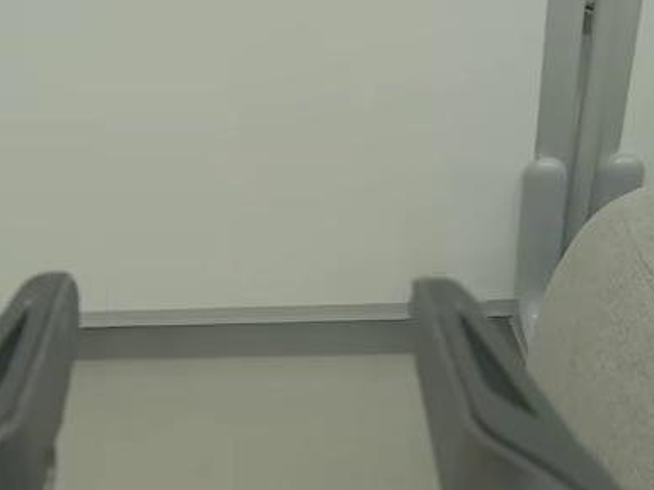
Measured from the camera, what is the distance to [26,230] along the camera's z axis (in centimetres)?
84.1

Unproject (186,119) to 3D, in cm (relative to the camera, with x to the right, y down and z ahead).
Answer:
(-13.5, -11.9, 78.7)

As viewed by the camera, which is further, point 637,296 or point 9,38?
point 9,38

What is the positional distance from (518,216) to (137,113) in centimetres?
38.4

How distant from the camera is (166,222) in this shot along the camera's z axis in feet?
2.754

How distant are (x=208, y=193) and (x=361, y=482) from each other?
0.310 metres

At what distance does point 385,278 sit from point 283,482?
23.3cm

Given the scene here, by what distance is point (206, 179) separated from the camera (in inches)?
32.12

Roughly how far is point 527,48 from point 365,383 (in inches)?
14.62

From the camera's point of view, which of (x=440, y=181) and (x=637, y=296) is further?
(x=440, y=181)

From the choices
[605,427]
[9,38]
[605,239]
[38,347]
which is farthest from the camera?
[9,38]

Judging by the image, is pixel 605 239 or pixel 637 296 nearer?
pixel 637 296

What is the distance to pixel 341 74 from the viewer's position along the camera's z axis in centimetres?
77.0

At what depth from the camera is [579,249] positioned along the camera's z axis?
55.1cm

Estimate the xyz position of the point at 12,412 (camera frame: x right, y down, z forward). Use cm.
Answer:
(-3.3, 1.8, 8.4)

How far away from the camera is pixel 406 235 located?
85.1 cm

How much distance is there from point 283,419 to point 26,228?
33.1 centimetres

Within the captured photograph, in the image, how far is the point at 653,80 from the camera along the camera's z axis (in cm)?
78.0

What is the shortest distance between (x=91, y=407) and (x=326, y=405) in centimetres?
24.9

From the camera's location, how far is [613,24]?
0.755 metres

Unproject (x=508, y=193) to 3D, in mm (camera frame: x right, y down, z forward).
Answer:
(171, -49, 831)

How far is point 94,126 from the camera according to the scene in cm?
78.8

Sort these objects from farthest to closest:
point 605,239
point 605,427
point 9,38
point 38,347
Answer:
point 9,38 → point 605,239 → point 605,427 → point 38,347
